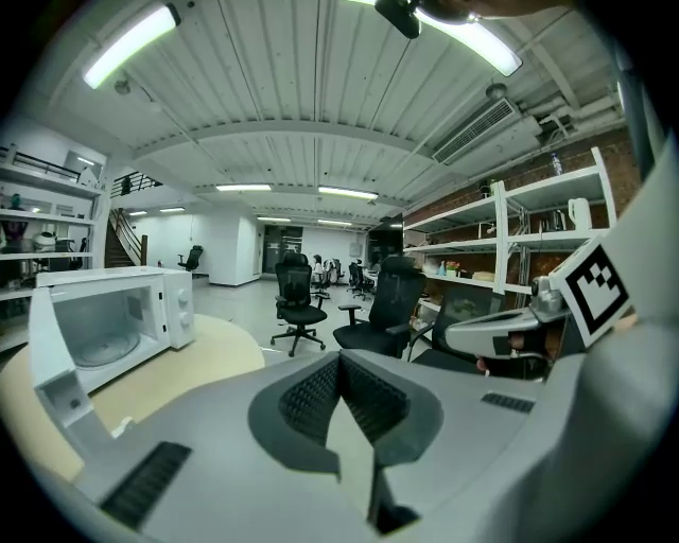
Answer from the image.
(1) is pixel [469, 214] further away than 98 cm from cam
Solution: yes
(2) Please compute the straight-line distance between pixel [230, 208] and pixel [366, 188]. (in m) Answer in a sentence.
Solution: Taking depth into account, pixel [230, 208] and pixel [366, 188] are 4.230 m apart.
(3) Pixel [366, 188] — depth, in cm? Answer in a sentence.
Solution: In this image, the depth of pixel [366, 188] is roughly 364.9 cm.
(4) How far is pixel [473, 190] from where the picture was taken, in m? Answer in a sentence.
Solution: The z-distance from the camera to pixel [473, 190] is 2.015 m.
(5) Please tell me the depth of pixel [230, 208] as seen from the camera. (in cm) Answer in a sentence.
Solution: In this image, the depth of pixel [230, 208] is roughly 440.6 cm.
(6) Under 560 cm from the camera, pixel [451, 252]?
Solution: yes
